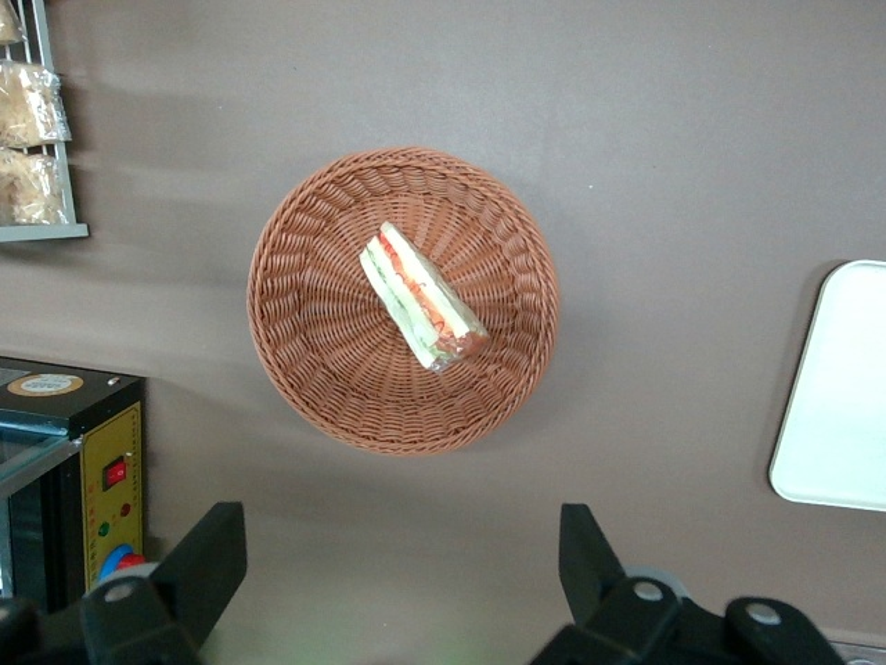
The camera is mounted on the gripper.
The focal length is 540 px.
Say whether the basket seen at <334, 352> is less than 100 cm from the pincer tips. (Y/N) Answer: Y.
